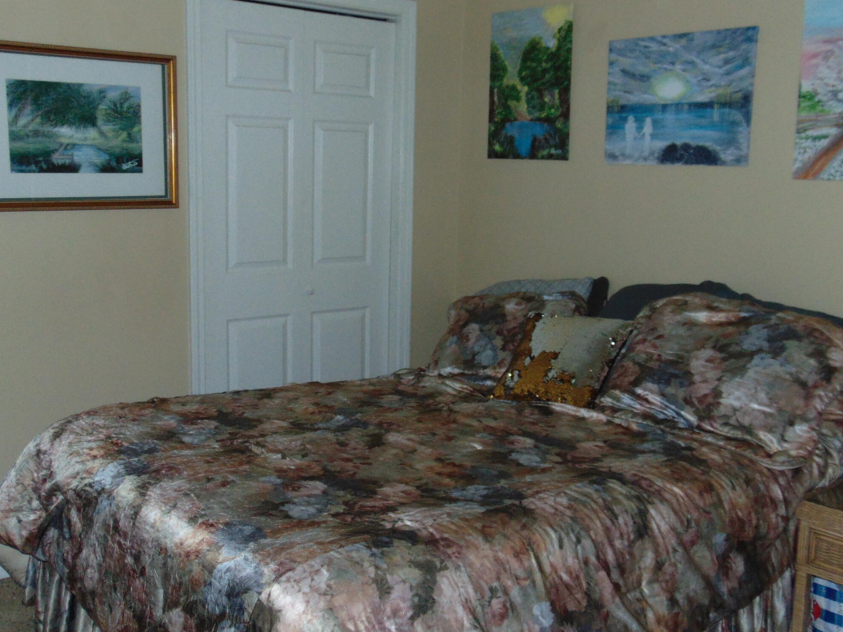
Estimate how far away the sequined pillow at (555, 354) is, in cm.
328.6
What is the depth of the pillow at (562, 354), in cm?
328.6
